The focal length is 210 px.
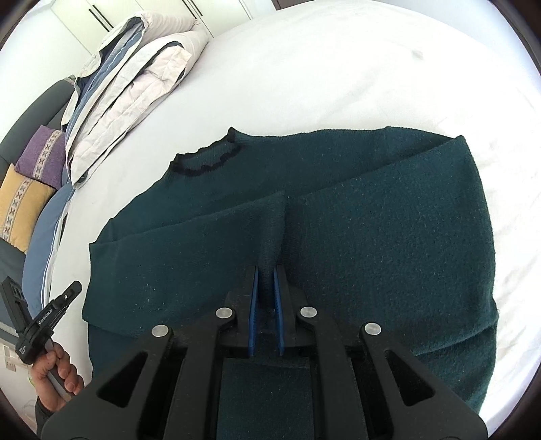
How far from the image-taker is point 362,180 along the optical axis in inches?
5.76

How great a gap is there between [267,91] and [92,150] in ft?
2.16

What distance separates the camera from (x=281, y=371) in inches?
4.41

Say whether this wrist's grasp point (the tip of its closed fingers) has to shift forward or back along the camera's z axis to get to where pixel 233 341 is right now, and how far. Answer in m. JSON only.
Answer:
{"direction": "back", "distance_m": 0.061}

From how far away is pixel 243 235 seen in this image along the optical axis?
0.546 feet

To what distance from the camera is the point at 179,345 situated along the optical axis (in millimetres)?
62

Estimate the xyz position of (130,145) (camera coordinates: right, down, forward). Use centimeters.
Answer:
(-35.8, -19.4, 44.8)

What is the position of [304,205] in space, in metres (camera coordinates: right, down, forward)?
(0.031, -0.009, 0.159)

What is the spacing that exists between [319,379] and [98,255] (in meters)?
0.36

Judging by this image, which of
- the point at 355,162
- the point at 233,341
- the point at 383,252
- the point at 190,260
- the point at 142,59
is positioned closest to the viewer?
the point at 233,341

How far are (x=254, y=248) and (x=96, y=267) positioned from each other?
0.947 feet

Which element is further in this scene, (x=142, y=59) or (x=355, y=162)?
(x=142, y=59)

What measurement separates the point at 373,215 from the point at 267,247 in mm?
79

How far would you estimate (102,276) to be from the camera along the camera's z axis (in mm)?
235

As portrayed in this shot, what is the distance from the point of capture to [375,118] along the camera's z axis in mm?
173

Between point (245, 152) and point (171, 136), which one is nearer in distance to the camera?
point (245, 152)

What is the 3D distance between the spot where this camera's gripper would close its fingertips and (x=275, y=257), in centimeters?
1.6

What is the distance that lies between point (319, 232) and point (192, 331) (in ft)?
0.35

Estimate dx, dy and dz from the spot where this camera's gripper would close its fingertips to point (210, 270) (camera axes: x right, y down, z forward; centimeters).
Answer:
(-4.6, 0.7, 3.7)

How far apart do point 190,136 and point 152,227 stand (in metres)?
0.16

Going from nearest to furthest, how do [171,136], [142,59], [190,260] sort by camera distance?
[190,260] → [171,136] → [142,59]

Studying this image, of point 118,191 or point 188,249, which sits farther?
point 118,191

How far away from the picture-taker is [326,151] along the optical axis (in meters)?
0.17

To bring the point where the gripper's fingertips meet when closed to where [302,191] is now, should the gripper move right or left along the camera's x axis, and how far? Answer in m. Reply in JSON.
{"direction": "right", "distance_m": 0.029}

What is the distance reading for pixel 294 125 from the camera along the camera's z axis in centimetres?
21.3

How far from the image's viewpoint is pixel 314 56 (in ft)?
0.91

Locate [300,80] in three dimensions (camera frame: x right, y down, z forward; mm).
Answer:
(51, -200, 253)
